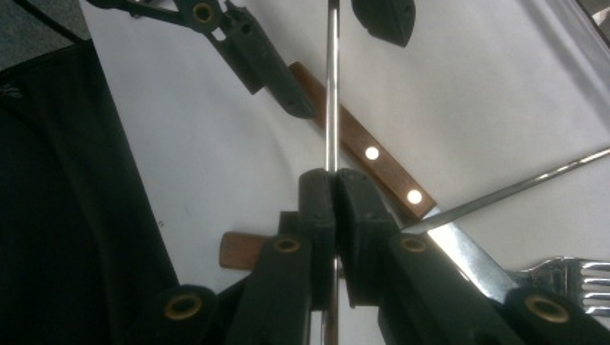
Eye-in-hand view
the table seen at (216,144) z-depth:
0.160 m
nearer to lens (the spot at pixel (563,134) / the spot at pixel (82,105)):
the spot at pixel (563,134)
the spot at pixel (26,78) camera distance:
0.249 m
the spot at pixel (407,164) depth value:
0.155 m
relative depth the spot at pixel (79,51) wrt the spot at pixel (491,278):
0.107 m
